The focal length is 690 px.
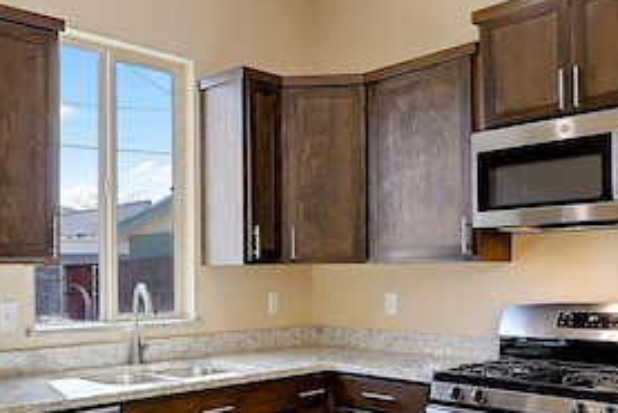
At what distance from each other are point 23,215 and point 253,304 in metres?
1.70

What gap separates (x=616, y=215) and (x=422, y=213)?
862 mm

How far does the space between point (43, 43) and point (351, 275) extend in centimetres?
223

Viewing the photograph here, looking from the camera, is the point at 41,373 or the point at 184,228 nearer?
the point at 41,373

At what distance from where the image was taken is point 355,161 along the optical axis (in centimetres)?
368

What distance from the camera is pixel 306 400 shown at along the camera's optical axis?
3209 mm

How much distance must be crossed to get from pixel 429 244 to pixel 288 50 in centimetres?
157

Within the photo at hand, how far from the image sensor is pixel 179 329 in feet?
11.4

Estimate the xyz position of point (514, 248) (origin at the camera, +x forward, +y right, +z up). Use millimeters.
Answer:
(3508, 950, -216)

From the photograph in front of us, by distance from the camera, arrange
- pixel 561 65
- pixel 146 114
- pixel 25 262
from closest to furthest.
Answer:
pixel 25 262 < pixel 561 65 < pixel 146 114

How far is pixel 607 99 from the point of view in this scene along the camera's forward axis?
2.89 meters

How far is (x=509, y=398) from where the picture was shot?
270cm

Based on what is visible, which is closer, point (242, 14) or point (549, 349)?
point (549, 349)

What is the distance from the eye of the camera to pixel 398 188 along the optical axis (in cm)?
354

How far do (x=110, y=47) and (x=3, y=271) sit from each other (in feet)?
4.13

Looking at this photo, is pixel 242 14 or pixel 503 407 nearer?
pixel 503 407

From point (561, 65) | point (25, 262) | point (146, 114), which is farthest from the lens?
point (146, 114)

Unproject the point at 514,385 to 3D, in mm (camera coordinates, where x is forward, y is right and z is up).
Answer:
(2708, 750, -677)

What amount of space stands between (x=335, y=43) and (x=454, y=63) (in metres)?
1.14

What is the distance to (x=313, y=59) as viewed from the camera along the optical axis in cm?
443

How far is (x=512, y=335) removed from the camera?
3.38 meters

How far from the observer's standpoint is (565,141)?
2.97 m

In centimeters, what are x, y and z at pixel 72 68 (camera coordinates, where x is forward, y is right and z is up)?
(321, -113, 66)
